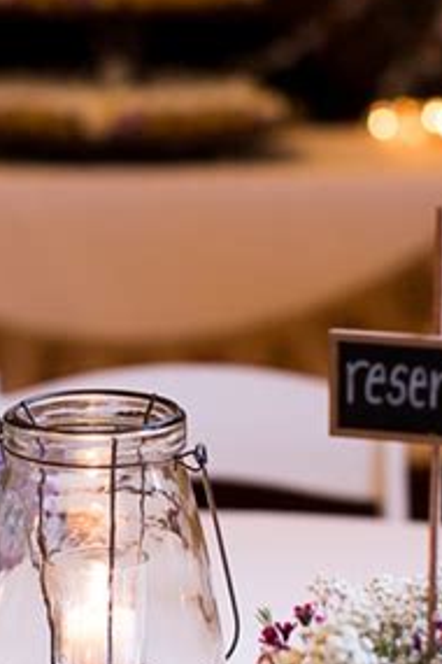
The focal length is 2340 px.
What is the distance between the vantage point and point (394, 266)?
161 inches

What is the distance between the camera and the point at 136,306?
161 inches

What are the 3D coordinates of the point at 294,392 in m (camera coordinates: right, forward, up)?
(0.07, 2.38, -0.06)

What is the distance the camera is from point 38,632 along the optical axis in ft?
4.17

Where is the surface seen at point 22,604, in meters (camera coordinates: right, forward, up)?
(-0.11, 1.27, -0.15)

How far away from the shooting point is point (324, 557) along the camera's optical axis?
202 cm

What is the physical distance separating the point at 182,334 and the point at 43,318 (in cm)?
25

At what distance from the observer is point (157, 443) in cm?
123

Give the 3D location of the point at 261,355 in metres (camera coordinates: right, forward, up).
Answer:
(0.07, 4.13, -0.04)

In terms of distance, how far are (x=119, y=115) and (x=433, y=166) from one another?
1.90 ft

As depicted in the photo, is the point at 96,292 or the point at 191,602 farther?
the point at 96,292

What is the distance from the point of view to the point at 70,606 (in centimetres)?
126

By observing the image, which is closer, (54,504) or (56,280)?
(54,504)

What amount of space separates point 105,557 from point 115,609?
1.1 inches

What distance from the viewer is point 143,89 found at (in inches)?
173

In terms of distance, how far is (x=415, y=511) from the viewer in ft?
13.8

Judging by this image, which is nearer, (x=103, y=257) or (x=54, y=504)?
(x=54, y=504)

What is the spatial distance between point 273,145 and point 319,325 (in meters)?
0.57

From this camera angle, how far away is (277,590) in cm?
191

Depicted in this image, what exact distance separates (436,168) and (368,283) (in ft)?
0.97

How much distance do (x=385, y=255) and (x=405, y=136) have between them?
0.71m
